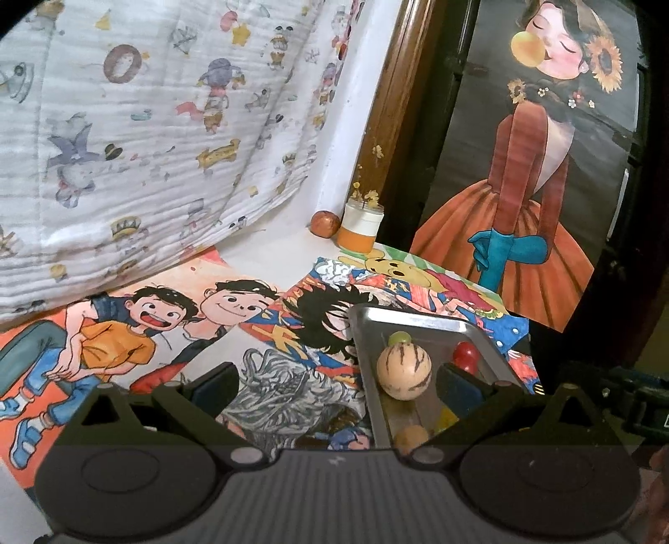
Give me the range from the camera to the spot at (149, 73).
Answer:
18 cm
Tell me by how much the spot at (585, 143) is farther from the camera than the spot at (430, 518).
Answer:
59 cm
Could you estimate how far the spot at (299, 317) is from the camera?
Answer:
36 cm
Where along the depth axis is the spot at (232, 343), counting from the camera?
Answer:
27 cm
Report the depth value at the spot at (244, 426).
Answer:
20 cm
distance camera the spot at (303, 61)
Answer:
41 cm
